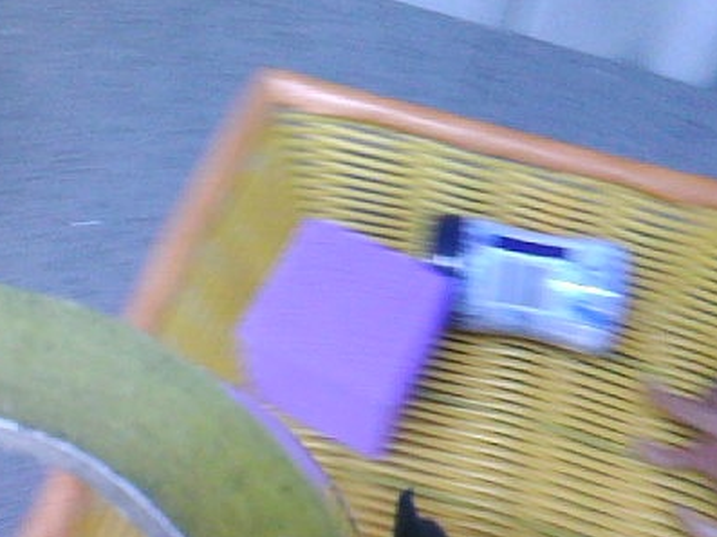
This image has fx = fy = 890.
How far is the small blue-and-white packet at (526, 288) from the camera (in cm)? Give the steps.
Real span ≈ 4.4 cm
Endpoints: (518, 337), (536, 232)
Span in the image = √((536 - 518)² + (337 - 232)²) = 107 px
Depth = focal length × real span / span in the image = 890 × 4.4 / 107 = 36.6 cm
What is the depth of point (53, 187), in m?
0.436
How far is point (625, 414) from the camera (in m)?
0.386
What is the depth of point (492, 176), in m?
0.375
